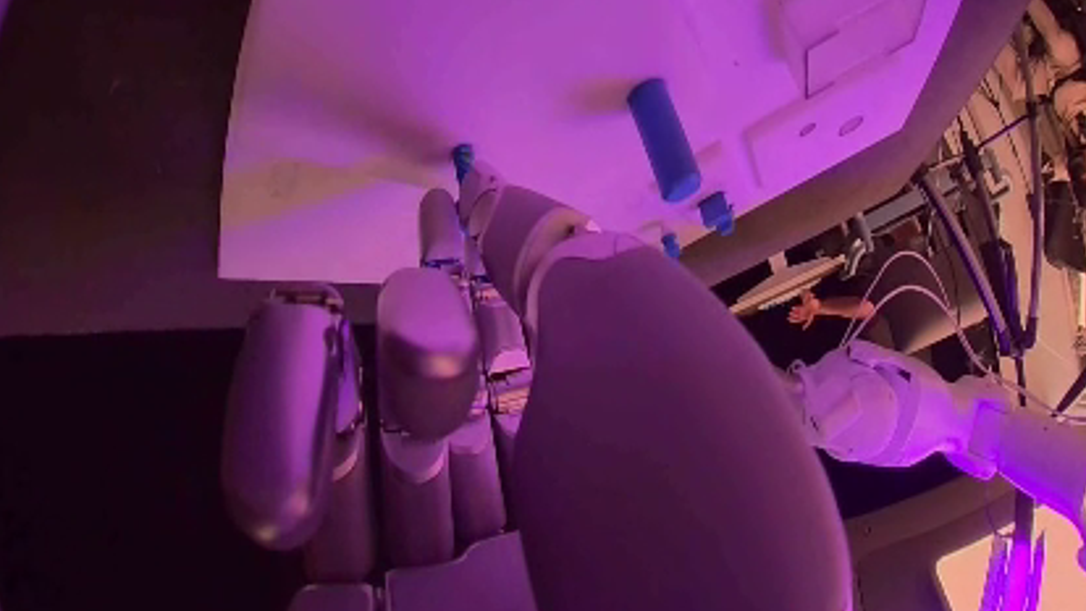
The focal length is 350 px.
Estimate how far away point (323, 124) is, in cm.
10.0
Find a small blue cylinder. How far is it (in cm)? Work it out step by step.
Location: (678, 174)
Endpoints: (643, 81), (686, 197)
Span in pixels = sqrt((686 - 643)**2 + (197 - 81)**2) = 124 px
True span ~ 4.2 cm
Distance = focal length * true span / span in pixels = 350 * 4.2 / 124 = 11.9 cm
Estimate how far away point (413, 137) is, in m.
0.125
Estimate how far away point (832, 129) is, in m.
0.200
